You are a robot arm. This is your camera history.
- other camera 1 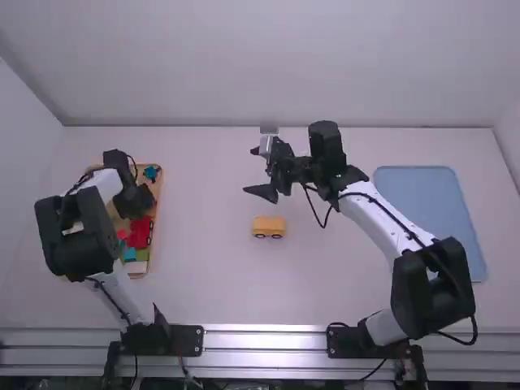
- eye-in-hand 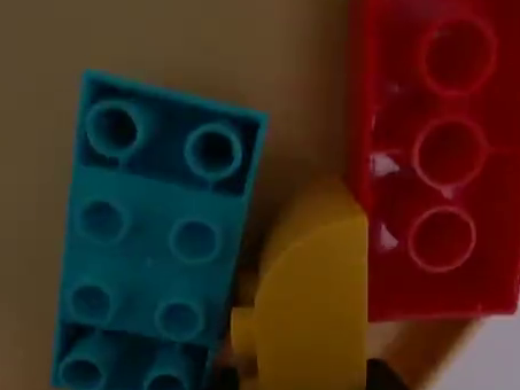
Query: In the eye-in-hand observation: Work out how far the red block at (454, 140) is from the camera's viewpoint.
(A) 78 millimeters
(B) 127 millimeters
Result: A
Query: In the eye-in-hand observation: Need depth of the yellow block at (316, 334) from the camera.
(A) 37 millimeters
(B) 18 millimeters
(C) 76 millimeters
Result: C
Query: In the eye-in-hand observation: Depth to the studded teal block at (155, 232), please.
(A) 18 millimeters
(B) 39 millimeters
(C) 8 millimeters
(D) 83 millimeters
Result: D
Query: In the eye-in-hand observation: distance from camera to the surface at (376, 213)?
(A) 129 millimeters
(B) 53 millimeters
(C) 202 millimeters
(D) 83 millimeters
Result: D
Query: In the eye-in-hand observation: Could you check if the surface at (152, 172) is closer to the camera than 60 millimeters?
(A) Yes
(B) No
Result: B
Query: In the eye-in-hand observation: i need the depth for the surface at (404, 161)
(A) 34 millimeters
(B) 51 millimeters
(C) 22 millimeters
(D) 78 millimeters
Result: D
